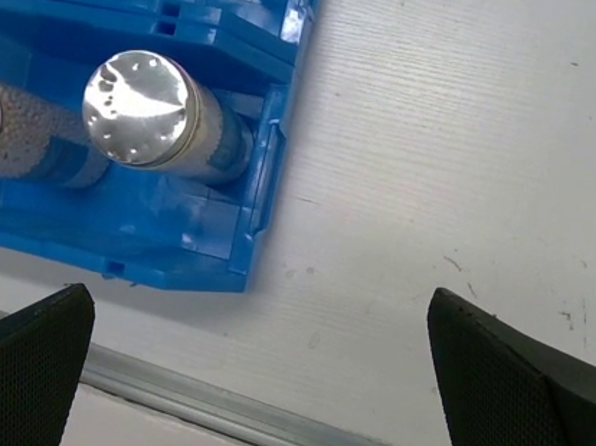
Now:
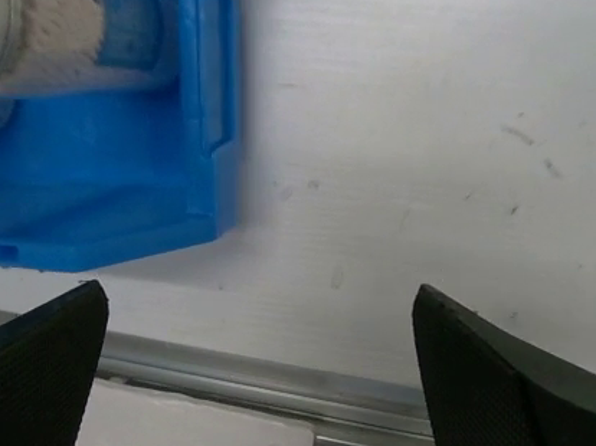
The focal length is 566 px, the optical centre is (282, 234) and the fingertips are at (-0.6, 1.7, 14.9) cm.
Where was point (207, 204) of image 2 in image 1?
[244, 266]
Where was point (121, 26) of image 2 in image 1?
[225, 144]
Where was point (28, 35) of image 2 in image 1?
[191, 141]
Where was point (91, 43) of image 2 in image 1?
[210, 151]
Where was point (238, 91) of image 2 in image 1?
[274, 197]
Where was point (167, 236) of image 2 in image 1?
[217, 281]
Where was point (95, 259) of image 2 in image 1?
[173, 284]
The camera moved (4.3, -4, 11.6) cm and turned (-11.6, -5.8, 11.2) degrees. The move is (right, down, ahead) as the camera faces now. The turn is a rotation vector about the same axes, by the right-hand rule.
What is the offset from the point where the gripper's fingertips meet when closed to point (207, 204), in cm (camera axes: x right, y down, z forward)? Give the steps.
In image 1: (244, 266)
Lens distortion: small
Corrected for the turn = (244, 266) rotated by (11.6, 5.8, -11.2) degrees = (297, 153)
Parallax in x = 297 − 207 = 90 px
Pixels from centre = 297 − 282 = 15 px
Depth = (focal length × move right − pixels from centre × move ahead) / parallax = (566 × 4.3 − 15 × 11.6) / 90 = (2433.8 − 174) / 90 = 2259.8 / 90 = 25.1 cm
Right of the camera = (x − centre x) × depth / focal length = (207 − 282) × 25.1 / 566 = -3.3 cm
Down from the camera = (y − centre y) × depth / focal length = (204 − 234) × 25.1 / 566 = -1.3 cm
Offset = (right, down, depth) − fingertips = (-3.3, -1.3, 25.1) − (-0.6, 1.7, 14.9) = (-2.7, -3.0, 10.2) cm
Would closing now pinch that exact spot? no
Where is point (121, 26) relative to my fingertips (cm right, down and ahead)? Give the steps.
In image 1: (225, 144)
Lens distortion: small
Corrected for the turn = (225, 144) rotated by (11.6, 5.8, -11.2) degrees = (252, 31)
Parallax in x = 252 − 121 = 131 px
Pixels from centre = 252 − 282 = -30 px
Depth = (focal length × move right − pixels from centre × move ahead) / parallax = (566 × 4.3 − (-30) × 11.6) / 131 = (2433.8 − (-348)) / 131 = 2781.8 / 131 = 21.2 cm
Right of the camera = (x − centre x) × depth / focal length = (121 − 282) × 21.2 / 566 = -6.0 cm
Down from the camera = (y − centre y) × depth / focal length = (26 − 234) × 21.2 / 566 = -7.8 cm
Offset = (right, down, depth) − fingertips = (-6.0, -7.8, 21.2) − (-0.6, 1.7, 14.9) = (-5.4, -9.5, 6.3) cm
Would closing now pinch that exact spot? no
